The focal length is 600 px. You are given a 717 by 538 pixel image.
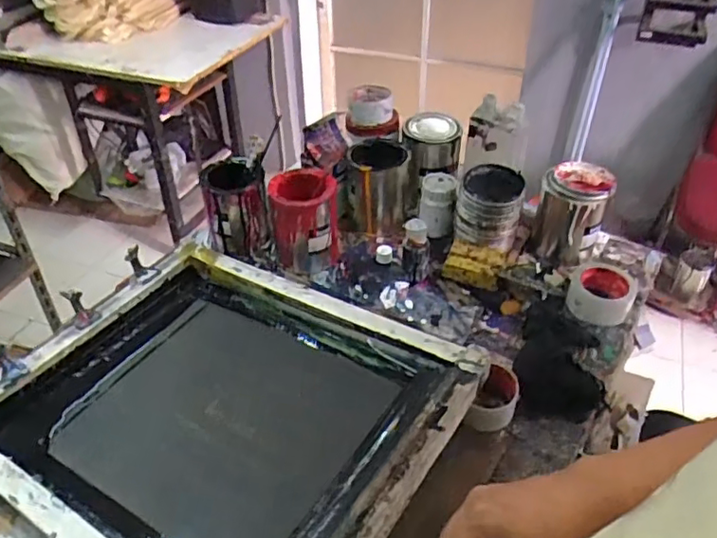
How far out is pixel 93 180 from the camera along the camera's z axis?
2.352 meters

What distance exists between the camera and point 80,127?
86.14 inches

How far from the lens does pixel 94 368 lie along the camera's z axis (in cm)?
87.0

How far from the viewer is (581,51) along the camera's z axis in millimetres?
2131

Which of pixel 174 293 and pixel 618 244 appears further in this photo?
pixel 618 244

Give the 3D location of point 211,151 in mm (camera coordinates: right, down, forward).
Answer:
(-596, -480, 2428)

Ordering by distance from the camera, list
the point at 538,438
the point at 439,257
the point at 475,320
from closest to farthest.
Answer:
the point at 538,438
the point at 475,320
the point at 439,257

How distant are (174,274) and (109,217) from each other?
176.3 cm

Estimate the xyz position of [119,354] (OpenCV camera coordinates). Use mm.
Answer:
(-358, 128, 893)

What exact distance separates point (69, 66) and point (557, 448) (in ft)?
6.248

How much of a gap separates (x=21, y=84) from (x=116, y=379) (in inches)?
65.87

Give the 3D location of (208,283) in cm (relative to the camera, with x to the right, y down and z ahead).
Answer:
(-24.9, 2.4, 98.9)

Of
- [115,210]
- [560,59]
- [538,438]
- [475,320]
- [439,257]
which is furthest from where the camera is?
[115,210]

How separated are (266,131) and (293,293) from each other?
183.3cm

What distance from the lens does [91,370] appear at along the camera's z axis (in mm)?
866

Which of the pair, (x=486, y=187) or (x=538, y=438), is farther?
(x=486, y=187)

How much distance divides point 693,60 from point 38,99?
7.846 feet

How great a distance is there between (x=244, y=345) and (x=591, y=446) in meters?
0.521

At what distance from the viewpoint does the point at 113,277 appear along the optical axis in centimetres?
219.0

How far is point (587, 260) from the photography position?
1.049 meters

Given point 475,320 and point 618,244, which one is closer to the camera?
point 475,320

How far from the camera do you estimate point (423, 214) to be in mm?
1069

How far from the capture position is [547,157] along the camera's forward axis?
7.703 ft
